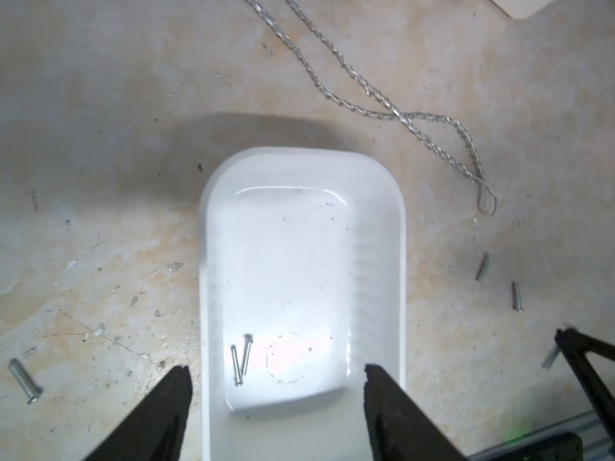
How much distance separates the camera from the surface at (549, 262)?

approx. 37.1 cm

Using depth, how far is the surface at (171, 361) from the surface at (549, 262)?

approx. 46.8 cm

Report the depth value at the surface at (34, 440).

approx. 18.3 cm

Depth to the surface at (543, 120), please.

approx. 36.4 cm

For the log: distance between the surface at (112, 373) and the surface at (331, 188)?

approx. 24.7 cm

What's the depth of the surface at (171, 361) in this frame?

approx. 21.7 cm

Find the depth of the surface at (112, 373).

approx. 20.1 cm

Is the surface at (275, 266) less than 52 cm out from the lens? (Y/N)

Y

